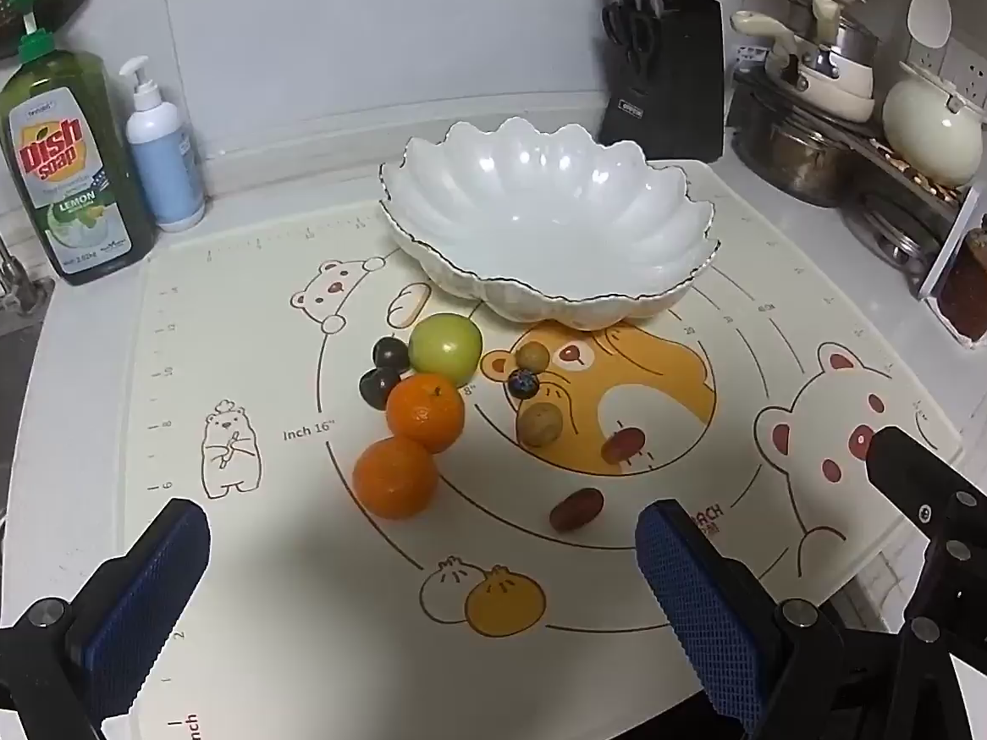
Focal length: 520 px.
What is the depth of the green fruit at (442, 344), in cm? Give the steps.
Physical size ≈ 4.5 cm
Opposite edges: (411, 333), (479, 358)
Size in pixels = sqrt((479 - 411)^2 + (358 - 333)^2) = 72 px
Distance from the camera = focal length * physical size / size in pixels = 520 * 4.5 / 72 = 32.5 cm
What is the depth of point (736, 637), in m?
0.06
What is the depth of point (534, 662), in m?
0.23
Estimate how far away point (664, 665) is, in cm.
21.8
